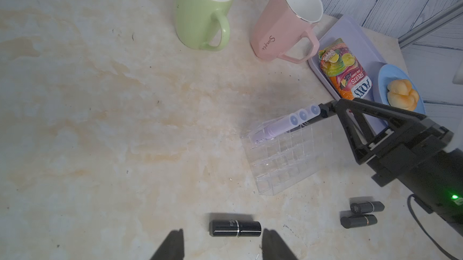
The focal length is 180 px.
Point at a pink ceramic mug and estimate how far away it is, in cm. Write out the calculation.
Pixel: (293, 11)
Edges: (264, 8), (316, 37)
Size in pixels = sqrt((316 - 264)**2 + (37 - 8)**2) = 60 px
True size ~ 9.4 cm
Depth = focal length * true size / size in pixels = 180 * 9.4 / 60 = 28.2 cm
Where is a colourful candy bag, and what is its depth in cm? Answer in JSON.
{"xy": [341, 67], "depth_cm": 39.2}
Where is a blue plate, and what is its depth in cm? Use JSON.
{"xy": [391, 72], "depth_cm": 49.5}
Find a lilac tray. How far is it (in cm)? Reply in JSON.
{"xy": [346, 30], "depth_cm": 49.5}
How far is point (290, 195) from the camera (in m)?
0.312
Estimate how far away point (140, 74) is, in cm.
26.8
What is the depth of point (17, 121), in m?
0.205
